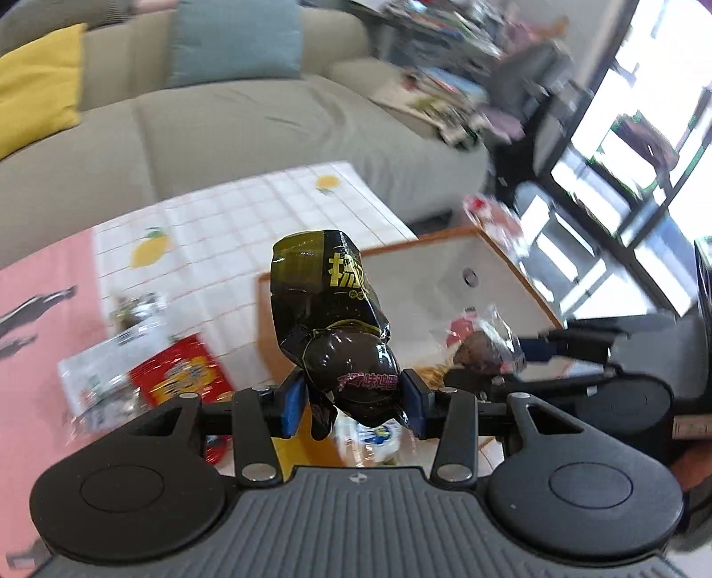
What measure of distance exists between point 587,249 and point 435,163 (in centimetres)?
150.0

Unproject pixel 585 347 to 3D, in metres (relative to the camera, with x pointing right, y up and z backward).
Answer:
(0.137, -0.030, -0.165)

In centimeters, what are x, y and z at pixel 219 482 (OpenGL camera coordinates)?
(-2.7, -3.6, -5.4)

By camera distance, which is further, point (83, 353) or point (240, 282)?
point (240, 282)

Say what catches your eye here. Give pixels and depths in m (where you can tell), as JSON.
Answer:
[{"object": "clear-wrapped snack", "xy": [482, 343]}, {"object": "lemon-print tablecloth", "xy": [248, 222], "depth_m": 0.461}, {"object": "white box", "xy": [449, 284], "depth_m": 0.464}, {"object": "red packet", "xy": [178, 374], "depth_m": 0.266}, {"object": "black-wrapped egg snack", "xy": [332, 319], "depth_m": 0.142}]

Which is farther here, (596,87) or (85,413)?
(596,87)

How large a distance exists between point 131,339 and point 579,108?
2323 millimetres

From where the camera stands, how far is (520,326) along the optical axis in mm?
386

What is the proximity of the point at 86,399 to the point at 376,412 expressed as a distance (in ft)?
0.939

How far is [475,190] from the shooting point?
1045mm

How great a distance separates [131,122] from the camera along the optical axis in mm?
587

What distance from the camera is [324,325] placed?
14.1 centimetres

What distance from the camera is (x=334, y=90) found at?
0.890 m

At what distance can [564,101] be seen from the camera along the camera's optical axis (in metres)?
0.885

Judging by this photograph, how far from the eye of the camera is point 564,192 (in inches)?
68.71

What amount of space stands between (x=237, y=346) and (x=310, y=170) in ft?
1.251

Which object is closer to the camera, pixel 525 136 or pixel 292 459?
pixel 292 459

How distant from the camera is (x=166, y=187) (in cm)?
48.8
